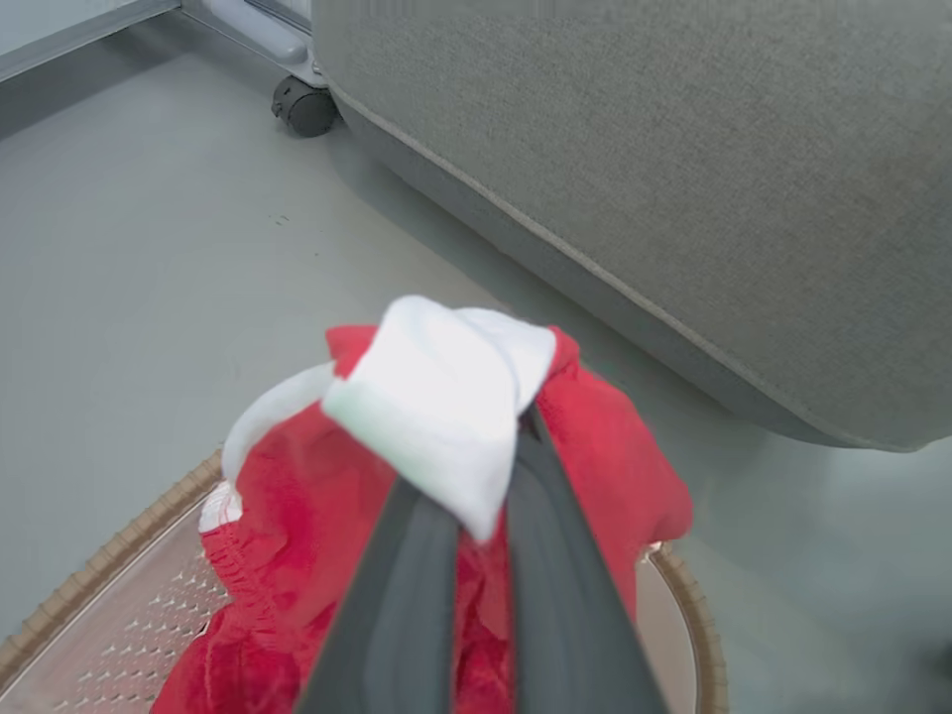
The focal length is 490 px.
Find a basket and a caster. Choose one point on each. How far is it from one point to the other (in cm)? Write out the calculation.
Basket: at (93, 651), depth: about 18.8 cm
Caster: at (304, 107), depth: about 49.1 cm
Offset in the image plane: about 36.6 cm
Depth offset = 49.1 - 18.8 = 30.3 cm
Distance = sqrt(offset in the image plane^2 + depth offset^2) = sqrt(36.6^2 + 30.3^2) = 47.5 cm
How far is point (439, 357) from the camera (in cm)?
7.7
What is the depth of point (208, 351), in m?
0.384
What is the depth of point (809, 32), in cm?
20.2
